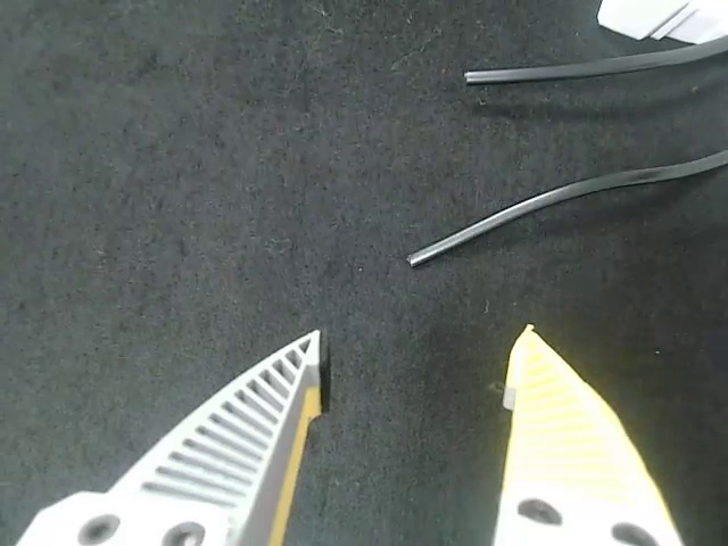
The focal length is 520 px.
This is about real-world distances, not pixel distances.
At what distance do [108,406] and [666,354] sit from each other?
7.64 inches

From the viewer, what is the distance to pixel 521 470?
85 mm

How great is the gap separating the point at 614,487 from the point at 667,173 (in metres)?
0.146

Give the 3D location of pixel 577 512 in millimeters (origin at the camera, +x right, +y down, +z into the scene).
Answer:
(31, 34, 73)

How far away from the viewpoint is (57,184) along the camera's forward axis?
20.3cm

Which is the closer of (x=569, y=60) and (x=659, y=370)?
(x=659, y=370)

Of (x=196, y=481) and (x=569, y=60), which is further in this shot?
(x=569, y=60)

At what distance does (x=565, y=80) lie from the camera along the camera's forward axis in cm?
19.6

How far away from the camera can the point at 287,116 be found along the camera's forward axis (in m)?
0.200

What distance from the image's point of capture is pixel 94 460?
18.3 centimetres

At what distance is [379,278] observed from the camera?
0.186 meters

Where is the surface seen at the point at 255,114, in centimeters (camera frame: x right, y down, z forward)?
(-3.7, -5.9, 20.2)

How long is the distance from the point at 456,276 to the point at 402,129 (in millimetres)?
60

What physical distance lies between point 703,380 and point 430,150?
122mm

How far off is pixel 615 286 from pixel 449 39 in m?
0.111

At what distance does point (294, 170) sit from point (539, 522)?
0.150 meters

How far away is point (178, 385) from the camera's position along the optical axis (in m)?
0.185

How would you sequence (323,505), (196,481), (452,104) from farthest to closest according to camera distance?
1. (452,104)
2. (323,505)
3. (196,481)

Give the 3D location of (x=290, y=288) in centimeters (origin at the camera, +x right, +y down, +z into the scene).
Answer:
(-2.2, 0.8, 18.8)

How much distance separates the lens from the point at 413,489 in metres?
0.173

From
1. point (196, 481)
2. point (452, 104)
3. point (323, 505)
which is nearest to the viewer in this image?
point (196, 481)

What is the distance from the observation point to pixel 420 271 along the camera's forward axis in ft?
0.610
